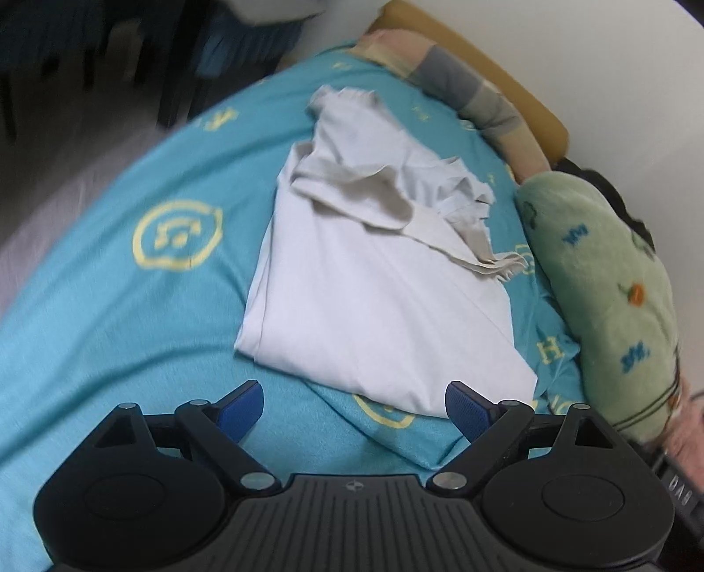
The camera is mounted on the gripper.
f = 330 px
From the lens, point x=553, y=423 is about 8 centimetres away.
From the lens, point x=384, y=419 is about 23 centimetres away.
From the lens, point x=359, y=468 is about 20 centimetres away.
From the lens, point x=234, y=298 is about 21 centimetres away.
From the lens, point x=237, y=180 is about 27 centimetres away.
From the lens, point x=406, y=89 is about 62 centimetres away.
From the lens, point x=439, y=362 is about 26 centimetres away.
